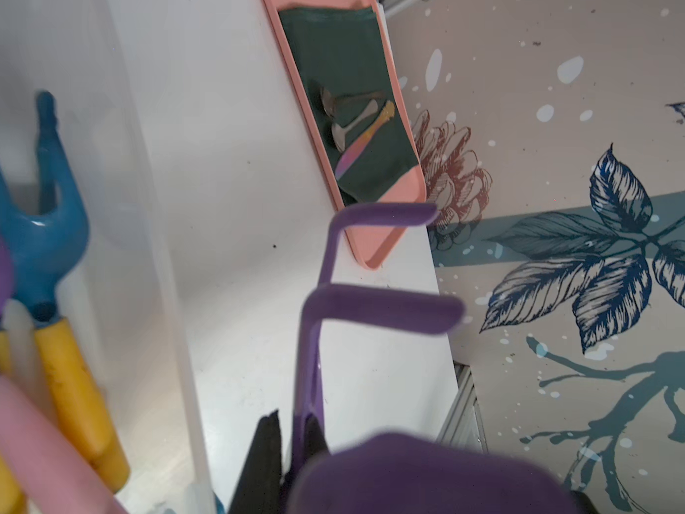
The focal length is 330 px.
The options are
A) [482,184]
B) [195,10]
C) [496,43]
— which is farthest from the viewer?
[482,184]

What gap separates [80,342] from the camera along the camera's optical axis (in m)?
0.187

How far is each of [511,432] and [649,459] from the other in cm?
20.6

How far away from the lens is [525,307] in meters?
0.707

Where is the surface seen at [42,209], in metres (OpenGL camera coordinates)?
(-0.178, 0.026, -0.171)

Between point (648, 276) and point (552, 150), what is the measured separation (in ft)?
0.749

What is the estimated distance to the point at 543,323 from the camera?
0.701 meters

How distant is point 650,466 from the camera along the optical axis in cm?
69.1

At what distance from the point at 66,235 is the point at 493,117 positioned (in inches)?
25.94

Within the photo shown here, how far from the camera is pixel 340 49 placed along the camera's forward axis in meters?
0.440

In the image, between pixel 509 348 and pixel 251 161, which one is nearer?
pixel 251 161

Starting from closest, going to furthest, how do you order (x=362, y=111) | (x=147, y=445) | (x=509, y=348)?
(x=147, y=445), (x=362, y=111), (x=509, y=348)

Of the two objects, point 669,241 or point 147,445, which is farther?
point 669,241

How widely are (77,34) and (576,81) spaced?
65.1cm

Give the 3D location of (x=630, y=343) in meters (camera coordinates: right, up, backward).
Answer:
(0.465, -0.131, -0.642)

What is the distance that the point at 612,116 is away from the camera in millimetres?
554

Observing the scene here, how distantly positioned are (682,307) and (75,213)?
784 millimetres

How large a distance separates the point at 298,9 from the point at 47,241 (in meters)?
0.358

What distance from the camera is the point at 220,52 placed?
0.290 meters

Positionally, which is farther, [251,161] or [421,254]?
[421,254]

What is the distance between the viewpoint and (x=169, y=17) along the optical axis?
0.815ft

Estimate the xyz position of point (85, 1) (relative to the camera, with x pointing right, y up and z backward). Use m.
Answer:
(-0.177, 0.166, -0.196)

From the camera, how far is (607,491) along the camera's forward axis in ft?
2.441
